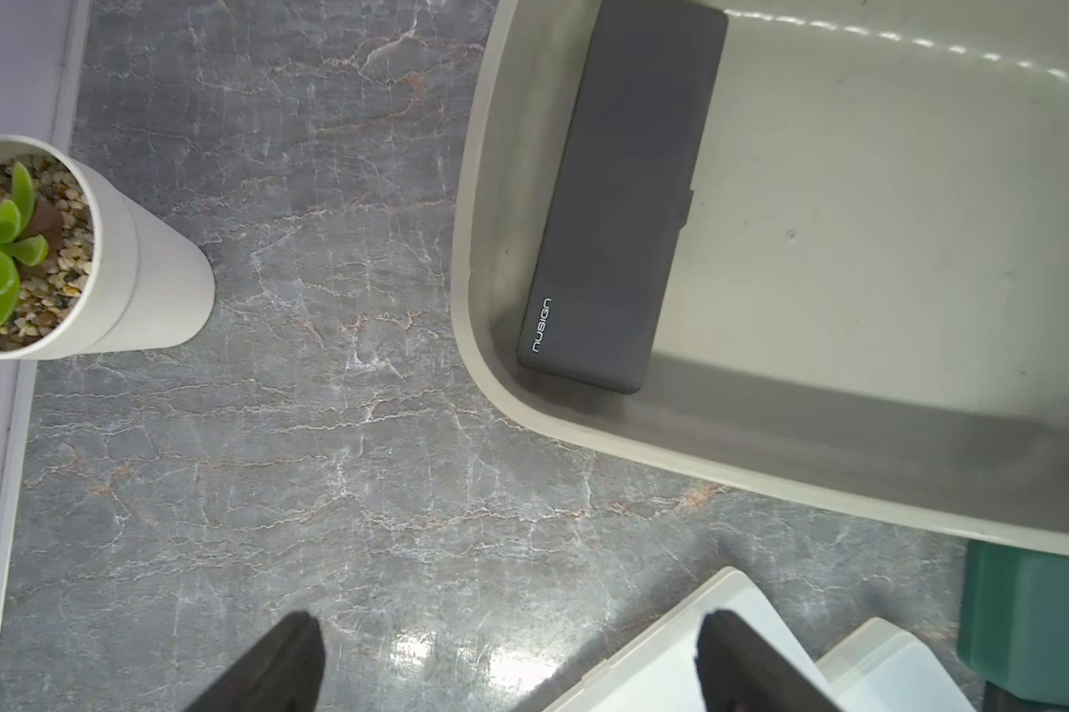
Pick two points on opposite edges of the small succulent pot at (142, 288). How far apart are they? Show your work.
Actual size ~ 8.0 cm
Edge pixels: (57, 357), (96, 171)
Apparent size = sqrt((96 - 57)**2 + (357 - 171)**2) = 190 px
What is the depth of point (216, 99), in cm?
28.4
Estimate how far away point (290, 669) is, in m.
0.082
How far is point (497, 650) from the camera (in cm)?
26.5
